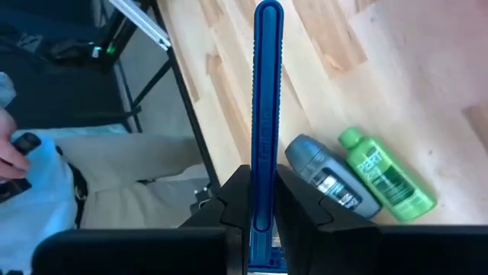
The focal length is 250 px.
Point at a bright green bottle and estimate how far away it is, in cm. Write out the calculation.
Position in the image: (385, 179)
Edges: (369, 187), (397, 161)
Size in the image = √((397 - 369)² + (187 - 161)²) = 38 px
Actual size ≈ 3.5 cm
Depth = focal length · actual size / size in the image = 250 · 3.5 / 38 = 23.0 cm
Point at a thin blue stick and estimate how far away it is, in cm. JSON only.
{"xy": [266, 91], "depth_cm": 8.1}
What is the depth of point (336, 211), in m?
0.066
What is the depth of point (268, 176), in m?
0.086
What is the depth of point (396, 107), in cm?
23.7
